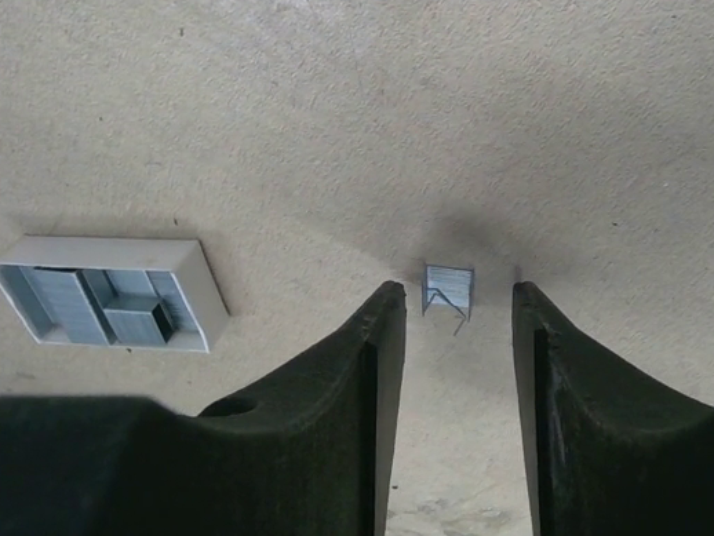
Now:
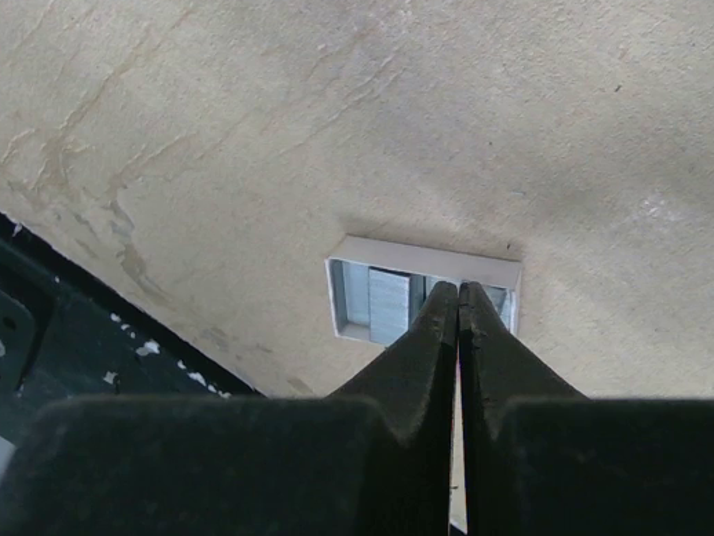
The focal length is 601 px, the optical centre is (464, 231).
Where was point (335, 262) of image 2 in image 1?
[6, 267]
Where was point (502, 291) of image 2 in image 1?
[167, 274]
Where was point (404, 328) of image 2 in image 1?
[96, 324]
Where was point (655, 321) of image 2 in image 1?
[346, 269]
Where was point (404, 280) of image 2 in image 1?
[71, 276]
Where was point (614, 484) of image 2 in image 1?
on the gripper
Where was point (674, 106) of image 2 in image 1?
[243, 38]
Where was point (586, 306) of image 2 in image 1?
[277, 268]
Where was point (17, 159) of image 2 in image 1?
out of view
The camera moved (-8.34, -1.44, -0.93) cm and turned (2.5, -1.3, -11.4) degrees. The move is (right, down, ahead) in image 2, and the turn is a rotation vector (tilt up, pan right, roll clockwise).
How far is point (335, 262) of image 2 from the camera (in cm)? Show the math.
Match in image 1: (6, 267)
Lens distortion: too large to triangulate
Depth by eye ≈ 17.2 cm
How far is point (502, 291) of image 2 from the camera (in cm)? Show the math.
Match in image 1: (167, 274)
Lens distortion: small
Without the rotation = (167, 274) rotated by (-2.5, 1.3, 11.4) degrees = (178, 242)
Parallax in x = 178 - 502 = -324 px
Pixels from centre = 178 - 464 = -286 px
Depth = (focal length · move right - pixels from centre · move ahead) / parallax = (601 · (-8.34) - (-286) · (-0.93)) / (-324) = (-5012.34 - 265.98) / (-324) = -5278.32 / (-324) = 16.3 cm
